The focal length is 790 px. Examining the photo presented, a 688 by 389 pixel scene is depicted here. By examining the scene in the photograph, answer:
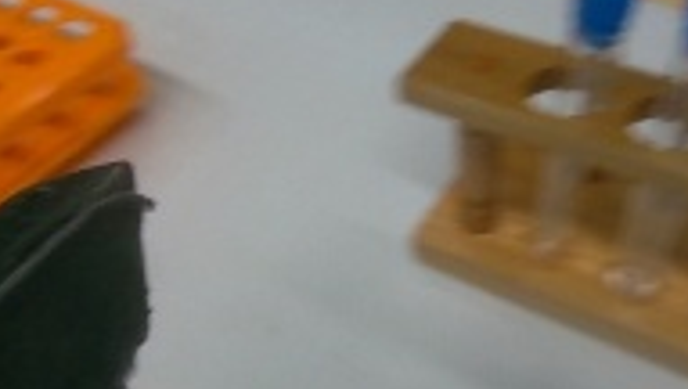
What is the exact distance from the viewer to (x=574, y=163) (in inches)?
8.82

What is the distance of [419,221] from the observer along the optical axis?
10.83 inches

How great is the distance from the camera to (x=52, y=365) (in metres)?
0.073

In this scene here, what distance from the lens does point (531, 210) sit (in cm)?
27.2

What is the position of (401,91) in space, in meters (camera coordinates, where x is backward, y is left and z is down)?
(-0.223, -0.017, -0.030)

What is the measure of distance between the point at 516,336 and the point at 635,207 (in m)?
0.062

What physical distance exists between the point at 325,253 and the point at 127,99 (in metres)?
0.118

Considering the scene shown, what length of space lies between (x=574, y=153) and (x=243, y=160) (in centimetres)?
16.7

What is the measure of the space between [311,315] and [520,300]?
2.81 inches

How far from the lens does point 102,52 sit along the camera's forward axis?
1.046 feet

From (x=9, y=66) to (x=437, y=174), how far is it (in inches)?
6.81

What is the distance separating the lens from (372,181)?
314mm

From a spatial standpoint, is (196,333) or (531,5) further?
(531,5)

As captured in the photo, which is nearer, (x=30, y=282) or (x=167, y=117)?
(x=30, y=282)

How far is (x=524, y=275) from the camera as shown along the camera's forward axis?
10.04 inches

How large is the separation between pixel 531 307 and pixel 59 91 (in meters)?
0.193

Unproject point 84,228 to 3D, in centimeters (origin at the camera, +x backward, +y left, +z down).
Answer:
(-7.6, 2.4, 0.3)

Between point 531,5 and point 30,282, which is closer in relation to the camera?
point 30,282

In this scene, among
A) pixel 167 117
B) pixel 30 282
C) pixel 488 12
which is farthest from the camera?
pixel 488 12

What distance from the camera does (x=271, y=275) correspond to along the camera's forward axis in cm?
28.9

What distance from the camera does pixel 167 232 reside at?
31.1 cm

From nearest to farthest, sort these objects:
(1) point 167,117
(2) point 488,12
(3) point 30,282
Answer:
(3) point 30,282
(1) point 167,117
(2) point 488,12

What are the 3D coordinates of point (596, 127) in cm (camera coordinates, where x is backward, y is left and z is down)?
(-19.8, -6.6, -1.7)
